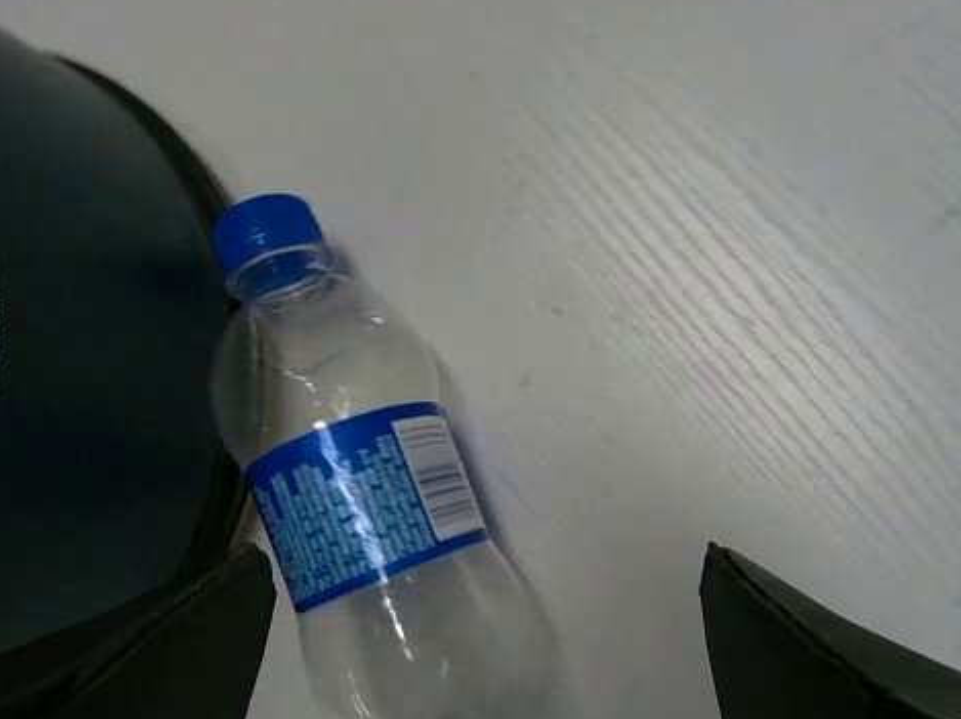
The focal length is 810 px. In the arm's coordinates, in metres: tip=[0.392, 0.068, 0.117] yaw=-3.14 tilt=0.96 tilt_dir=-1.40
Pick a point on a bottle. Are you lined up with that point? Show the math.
Bottle: pixel (421, 623)
Where the gripper would land if it went straight down: (570, 547)
Error right in the picture ≈ -0.031 m
Error up in the picture ≈ -0.019 m
Picture right, in the arm's axes = (cos(yaw), sin(yaw)) = (cos(-3.14), sin(-3.14)) = (-1.000, -0.002)
Picture up, in the arm's axes = (-sin(yaw), cos(yaw)) = (0.002, -1.000)
Move = error right × picture right + error up × picture up = -0.031 × (-1.000, -0.002) + (-0.019) × (0.002, -1.000) = (0.031, 0.019) m
Goal = tip + move = (0.392, 0.068) + (0.031, 0.019) = (0.423, 0.087) m
Distance to move = √(0.031² + 0.019²) = 0.036 m
Lined up (within 0.02 m)? 0.036 ≥ 0.02, so no
